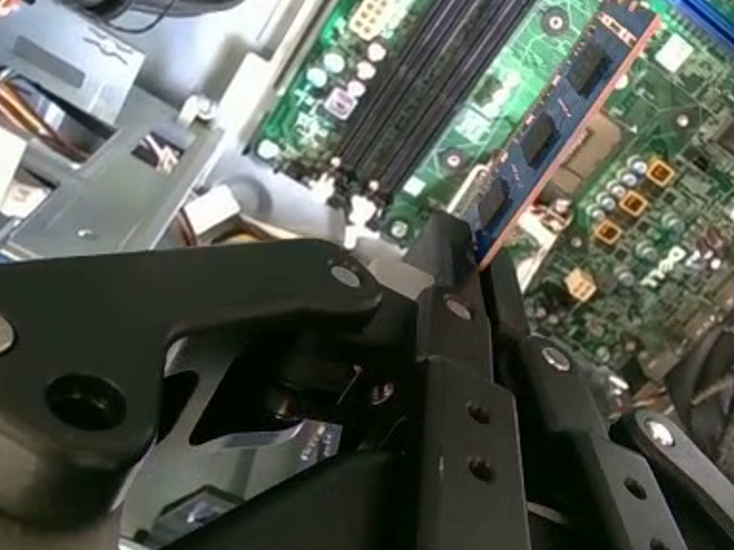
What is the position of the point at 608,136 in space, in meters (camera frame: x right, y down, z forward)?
(0.110, -0.063, 0.337)

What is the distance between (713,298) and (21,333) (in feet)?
1.209

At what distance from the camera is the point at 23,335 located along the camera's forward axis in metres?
0.076

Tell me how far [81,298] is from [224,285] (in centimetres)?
1.8

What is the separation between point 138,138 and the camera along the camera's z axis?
0.309 meters

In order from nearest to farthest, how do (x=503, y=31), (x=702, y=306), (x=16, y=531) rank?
(x=16, y=531) < (x=503, y=31) < (x=702, y=306)

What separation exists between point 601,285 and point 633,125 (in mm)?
83

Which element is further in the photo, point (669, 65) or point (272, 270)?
point (669, 65)

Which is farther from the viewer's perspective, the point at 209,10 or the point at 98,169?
the point at 209,10

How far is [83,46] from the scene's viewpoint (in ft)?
0.954

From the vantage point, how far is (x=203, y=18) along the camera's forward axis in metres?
0.337

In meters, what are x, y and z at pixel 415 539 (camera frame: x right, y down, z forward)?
(0.005, 0.025, 0.070)

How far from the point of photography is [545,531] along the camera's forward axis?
86 millimetres

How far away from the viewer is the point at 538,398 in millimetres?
108

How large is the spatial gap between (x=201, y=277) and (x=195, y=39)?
271 millimetres

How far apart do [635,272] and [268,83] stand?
0.200 meters

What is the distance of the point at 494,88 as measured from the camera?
0.331 m

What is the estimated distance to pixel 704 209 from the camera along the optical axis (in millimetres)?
354

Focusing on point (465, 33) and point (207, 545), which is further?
point (465, 33)

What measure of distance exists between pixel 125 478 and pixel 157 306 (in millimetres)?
24

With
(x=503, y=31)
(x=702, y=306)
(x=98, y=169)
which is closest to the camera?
(x=98, y=169)

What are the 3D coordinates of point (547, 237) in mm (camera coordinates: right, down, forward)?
(87, -18, 356)

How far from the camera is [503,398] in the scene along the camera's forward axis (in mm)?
97
